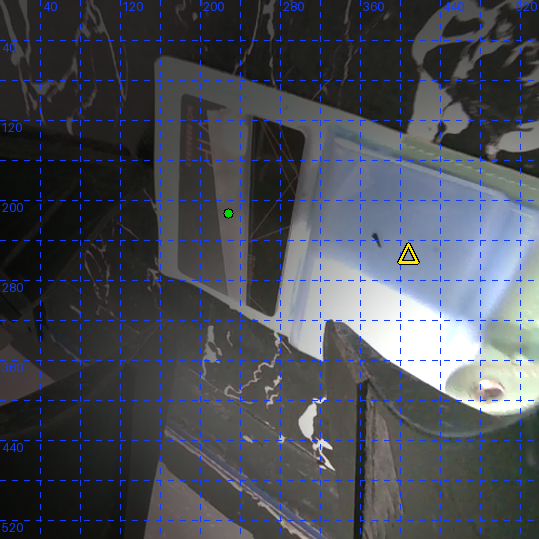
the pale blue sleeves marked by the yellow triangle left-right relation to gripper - Right
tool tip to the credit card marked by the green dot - 6.7 cm
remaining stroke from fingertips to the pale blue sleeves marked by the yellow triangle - 2.7 cm
